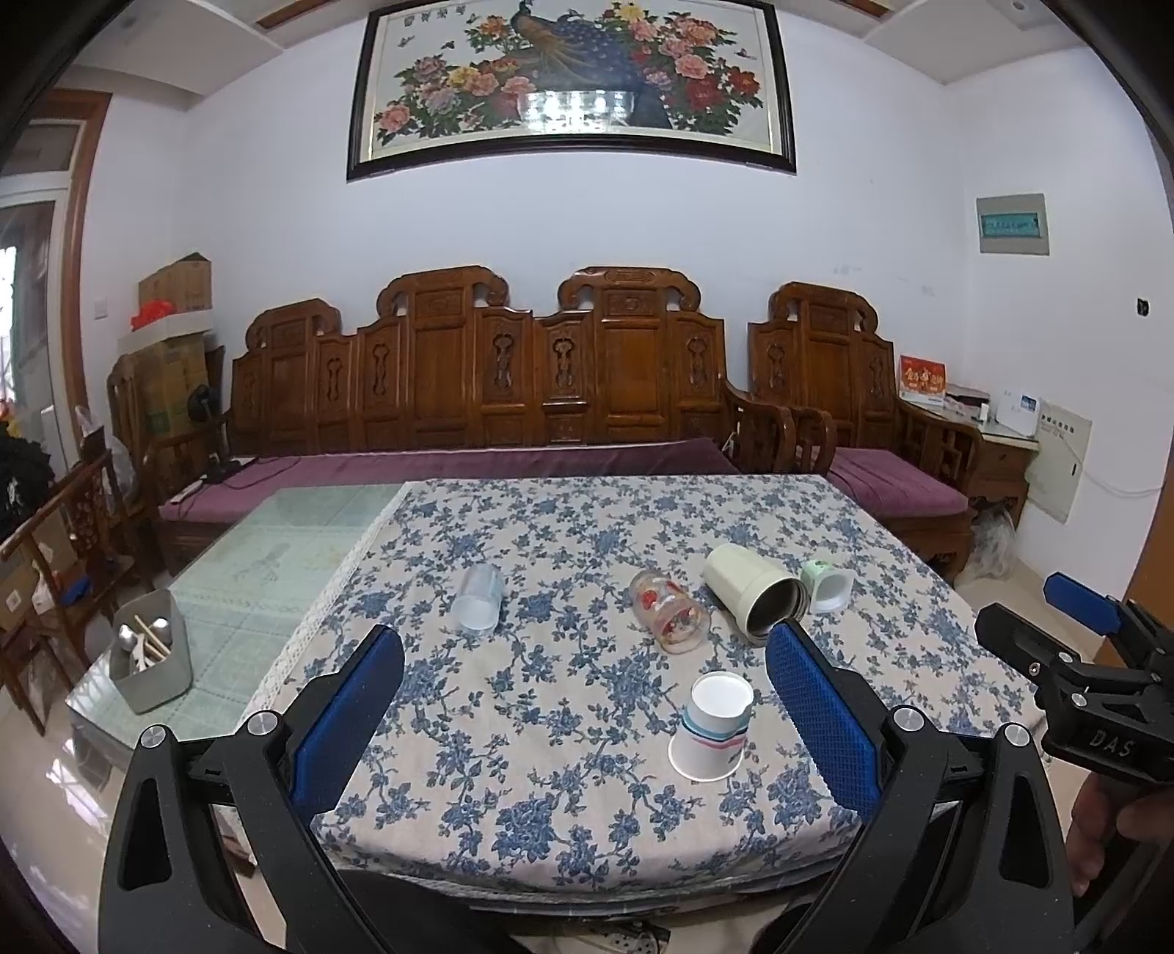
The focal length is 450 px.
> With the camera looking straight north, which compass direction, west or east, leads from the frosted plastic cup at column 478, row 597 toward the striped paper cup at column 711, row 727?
east
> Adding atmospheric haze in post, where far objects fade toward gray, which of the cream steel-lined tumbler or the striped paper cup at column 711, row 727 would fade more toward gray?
the cream steel-lined tumbler
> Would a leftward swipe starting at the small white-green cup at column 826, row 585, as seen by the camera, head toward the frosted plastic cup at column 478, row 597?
yes
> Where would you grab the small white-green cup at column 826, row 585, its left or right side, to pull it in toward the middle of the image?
left
